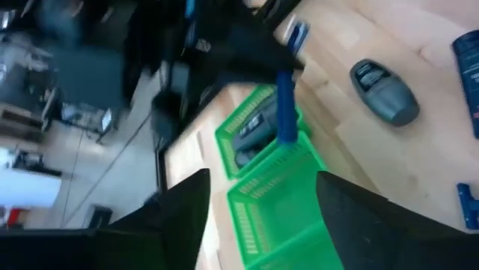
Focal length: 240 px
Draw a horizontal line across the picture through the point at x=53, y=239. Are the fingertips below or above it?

Above.

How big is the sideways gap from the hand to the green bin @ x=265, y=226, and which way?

Right: 2.4cm.

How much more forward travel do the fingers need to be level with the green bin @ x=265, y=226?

19.2cm.

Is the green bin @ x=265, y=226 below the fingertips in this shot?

Yes.

